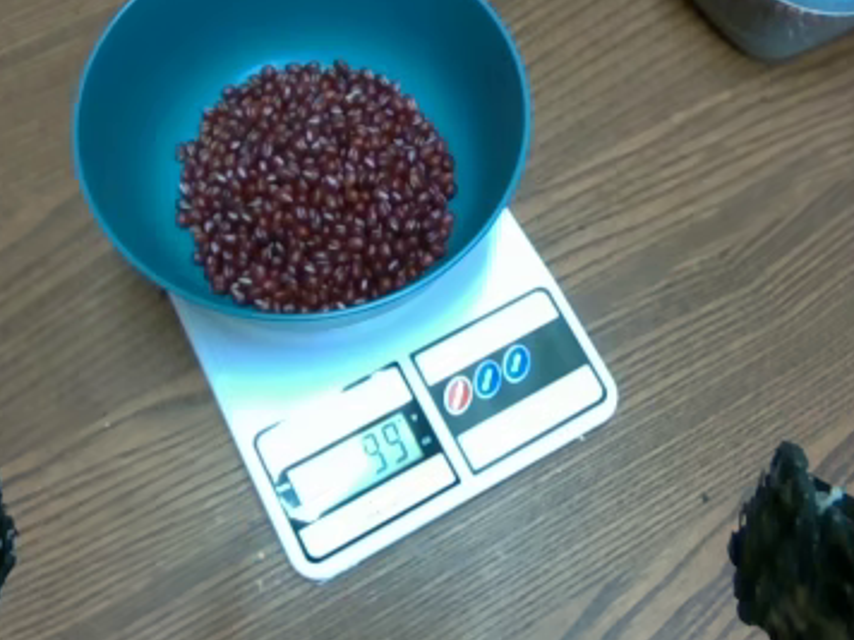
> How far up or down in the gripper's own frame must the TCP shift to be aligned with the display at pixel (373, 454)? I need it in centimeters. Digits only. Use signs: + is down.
15.2
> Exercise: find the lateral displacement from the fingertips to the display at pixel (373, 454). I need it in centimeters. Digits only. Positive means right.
-0.6
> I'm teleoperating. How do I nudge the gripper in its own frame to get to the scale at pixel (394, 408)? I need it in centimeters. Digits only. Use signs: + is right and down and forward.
[0.3, 13.9, 18.9]
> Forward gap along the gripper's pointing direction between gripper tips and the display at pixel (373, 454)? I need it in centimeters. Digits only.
17.6
